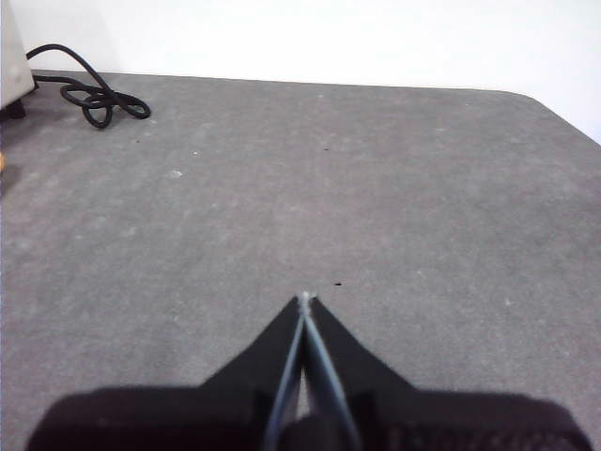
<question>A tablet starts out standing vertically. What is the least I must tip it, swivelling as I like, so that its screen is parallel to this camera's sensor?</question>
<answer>Approximately 34°.</answer>
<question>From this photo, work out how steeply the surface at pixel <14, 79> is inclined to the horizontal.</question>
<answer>Approximately 90°.</answer>
